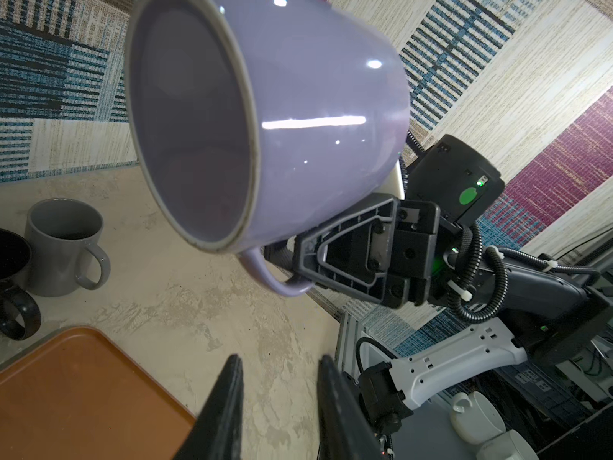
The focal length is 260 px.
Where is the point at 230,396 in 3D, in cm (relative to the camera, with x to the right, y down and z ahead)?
(-2.1, 4.3, 7.1)

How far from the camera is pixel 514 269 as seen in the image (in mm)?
321

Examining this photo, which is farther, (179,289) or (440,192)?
(179,289)

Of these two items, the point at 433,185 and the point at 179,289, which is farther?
the point at 179,289

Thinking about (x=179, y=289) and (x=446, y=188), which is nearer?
(x=446, y=188)

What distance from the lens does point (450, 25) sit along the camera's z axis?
54.1cm

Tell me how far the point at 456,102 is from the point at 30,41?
2.593ft

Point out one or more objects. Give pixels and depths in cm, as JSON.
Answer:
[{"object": "grey mug", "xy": [63, 247], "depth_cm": 31.4}]

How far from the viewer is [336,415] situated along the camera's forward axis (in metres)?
0.068

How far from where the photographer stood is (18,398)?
0.272 m

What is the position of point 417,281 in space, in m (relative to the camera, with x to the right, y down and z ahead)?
(0.072, 0.031, 0.175)

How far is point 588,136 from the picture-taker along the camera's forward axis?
0.555 m

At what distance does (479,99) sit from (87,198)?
0.856 meters

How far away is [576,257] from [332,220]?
0.782 meters

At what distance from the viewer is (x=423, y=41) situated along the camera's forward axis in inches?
22.08

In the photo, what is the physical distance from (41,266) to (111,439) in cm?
22.6

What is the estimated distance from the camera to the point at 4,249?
0.297 metres

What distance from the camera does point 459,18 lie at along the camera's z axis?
0.534 meters
